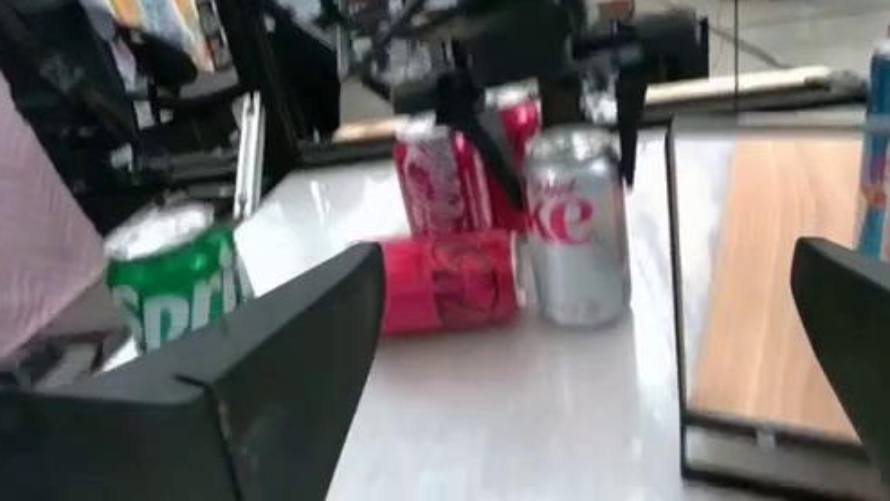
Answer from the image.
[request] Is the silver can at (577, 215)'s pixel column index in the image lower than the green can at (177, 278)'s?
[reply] no
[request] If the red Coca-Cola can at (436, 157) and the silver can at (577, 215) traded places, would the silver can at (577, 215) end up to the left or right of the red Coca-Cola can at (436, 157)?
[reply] left
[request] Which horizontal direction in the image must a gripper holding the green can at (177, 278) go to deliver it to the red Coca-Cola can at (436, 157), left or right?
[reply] right
